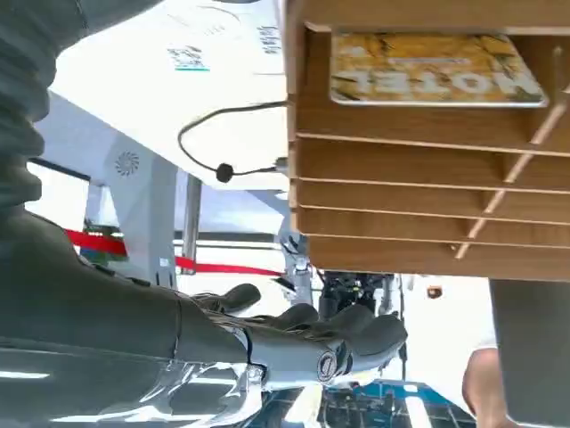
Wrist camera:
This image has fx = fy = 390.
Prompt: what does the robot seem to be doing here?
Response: Probably handling a card at a slotted wooden rack

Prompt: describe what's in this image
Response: An upside-down looking view of a grey robotic hand beside a wooden rack with slots holding a gold hotel card, with a white surface, a cable and a bright room with red tape behind.

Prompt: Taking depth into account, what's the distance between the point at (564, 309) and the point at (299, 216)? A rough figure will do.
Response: 8 inches.

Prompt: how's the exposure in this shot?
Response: Bright, with blown-out white areas

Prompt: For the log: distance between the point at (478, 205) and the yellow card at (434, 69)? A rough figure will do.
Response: 5 inches.

